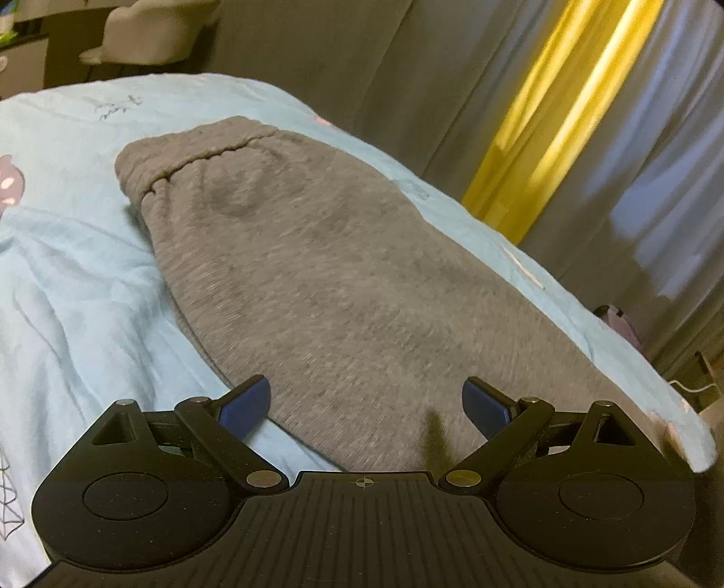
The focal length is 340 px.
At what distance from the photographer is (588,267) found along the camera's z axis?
42.29 inches

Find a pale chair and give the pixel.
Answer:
(148, 32)

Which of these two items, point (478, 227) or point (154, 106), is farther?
point (478, 227)

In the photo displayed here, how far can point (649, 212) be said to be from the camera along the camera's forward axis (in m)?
0.878

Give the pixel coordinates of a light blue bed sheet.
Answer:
(67, 280)

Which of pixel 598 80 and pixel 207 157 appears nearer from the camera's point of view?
pixel 207 157

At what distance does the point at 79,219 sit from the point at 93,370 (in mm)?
124

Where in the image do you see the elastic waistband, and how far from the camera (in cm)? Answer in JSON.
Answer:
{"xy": [199, 154], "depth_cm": 19.3}

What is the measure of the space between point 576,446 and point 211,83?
614 millimetres

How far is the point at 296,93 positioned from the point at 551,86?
3.004 feet

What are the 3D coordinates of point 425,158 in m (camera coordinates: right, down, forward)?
(0.212, -0.490, 1.083)

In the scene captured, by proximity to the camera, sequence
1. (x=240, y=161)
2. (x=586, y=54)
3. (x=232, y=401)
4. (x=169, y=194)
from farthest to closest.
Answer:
(x=586, y=54) > (x=240, y=161) > (x=169, y=194) > (x=232, y=401)

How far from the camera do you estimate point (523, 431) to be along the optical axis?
3.08 inches

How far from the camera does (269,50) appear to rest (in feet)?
3.345

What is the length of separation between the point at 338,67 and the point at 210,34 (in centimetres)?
68.6

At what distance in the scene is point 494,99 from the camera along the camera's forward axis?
93.5 centimetres

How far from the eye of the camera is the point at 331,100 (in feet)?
3.511

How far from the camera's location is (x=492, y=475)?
6.2 centimetres

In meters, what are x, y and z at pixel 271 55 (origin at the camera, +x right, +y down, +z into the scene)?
(-0.360, -0.958, 1.031)

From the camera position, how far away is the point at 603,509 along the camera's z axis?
0.043 meters
